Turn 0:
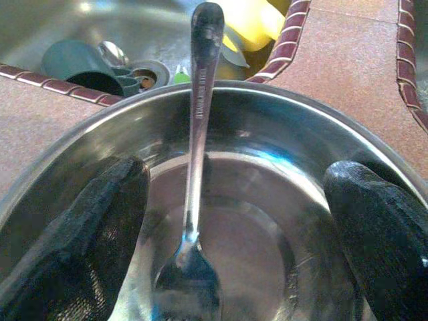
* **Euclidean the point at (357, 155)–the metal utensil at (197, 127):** 64 mm
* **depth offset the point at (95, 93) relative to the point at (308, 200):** 37 mm
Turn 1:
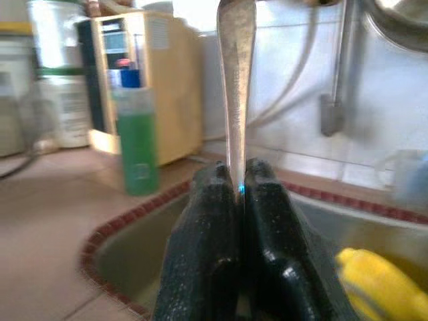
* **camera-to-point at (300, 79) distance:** 490 mm
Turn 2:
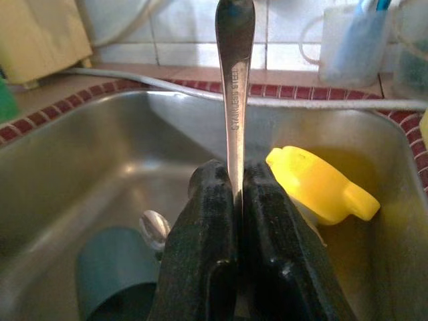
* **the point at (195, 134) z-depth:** 401 mm
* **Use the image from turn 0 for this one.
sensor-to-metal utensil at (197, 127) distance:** 109 mm
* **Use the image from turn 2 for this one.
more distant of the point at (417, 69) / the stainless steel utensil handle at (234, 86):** The point at (417, 69)
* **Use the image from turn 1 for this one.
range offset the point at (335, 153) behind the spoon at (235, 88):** 398 mm
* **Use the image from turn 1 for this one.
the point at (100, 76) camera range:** 534 mm
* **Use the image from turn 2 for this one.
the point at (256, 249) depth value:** 63 mm
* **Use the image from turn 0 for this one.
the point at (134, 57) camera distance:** 428 mm
